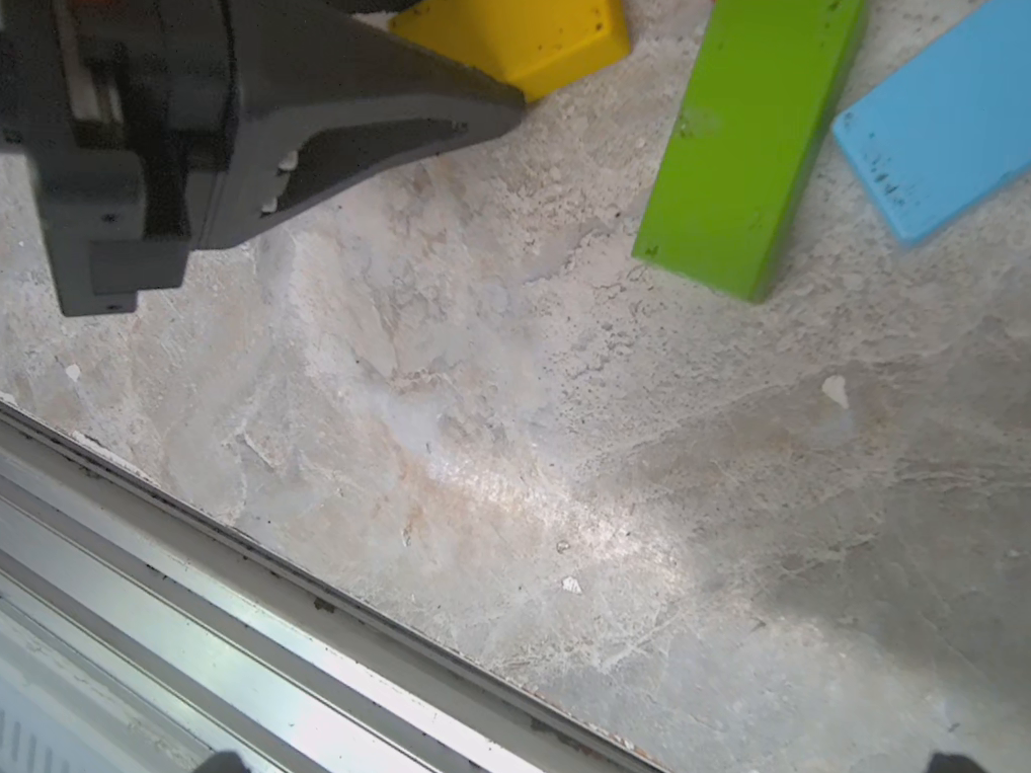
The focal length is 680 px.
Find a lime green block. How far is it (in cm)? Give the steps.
Pixel: (780, 43)
Edges: (682, 103), (815, 149)
Apparent size = √((815 - 682)² + (149 - 103)²) = 141 px
Real size ≈ 3.0 cm
Distance from the camera = focal length × real size / apparent size = 680 × 3.0 / 141 = 14.5 cm
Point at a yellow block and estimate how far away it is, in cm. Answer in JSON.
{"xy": [530, 21], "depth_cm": 16.2}
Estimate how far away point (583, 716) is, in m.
0.190
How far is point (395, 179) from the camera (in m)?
0.195
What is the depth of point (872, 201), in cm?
13.9
